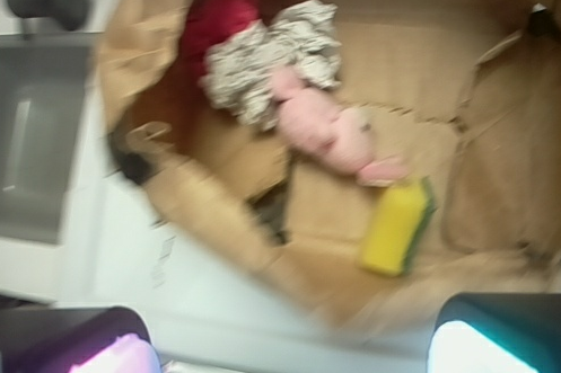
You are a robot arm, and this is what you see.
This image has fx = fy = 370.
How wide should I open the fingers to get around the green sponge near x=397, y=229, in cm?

around 2.8 cm

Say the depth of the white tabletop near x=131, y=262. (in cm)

around 27.4 cm

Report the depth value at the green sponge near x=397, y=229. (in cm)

around 20.9 cm

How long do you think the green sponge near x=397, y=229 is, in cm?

around 5.9 cm

